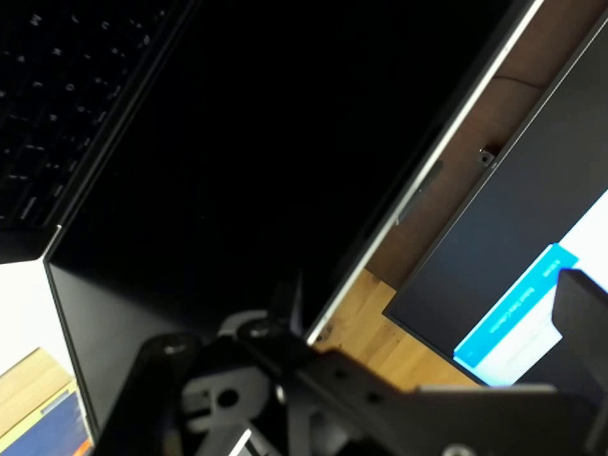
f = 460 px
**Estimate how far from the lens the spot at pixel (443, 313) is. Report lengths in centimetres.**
151.8 cm.

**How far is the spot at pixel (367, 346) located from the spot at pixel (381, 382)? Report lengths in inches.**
91.2 in.

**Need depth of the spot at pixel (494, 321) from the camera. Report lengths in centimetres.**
141.5 cm.

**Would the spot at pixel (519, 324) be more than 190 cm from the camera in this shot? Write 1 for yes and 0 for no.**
0

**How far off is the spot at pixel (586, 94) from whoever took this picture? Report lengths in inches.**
44.9 in.

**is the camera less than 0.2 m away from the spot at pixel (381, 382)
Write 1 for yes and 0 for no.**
1

